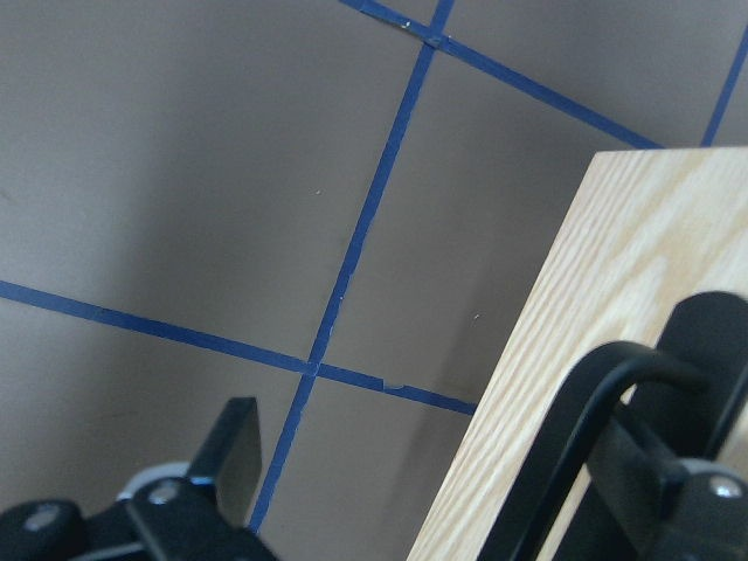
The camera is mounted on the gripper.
Operator: Is the gap between the fingertips and the bar @ (584, 444) smaller than 100 mm? Return JSON.
Robot: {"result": true}
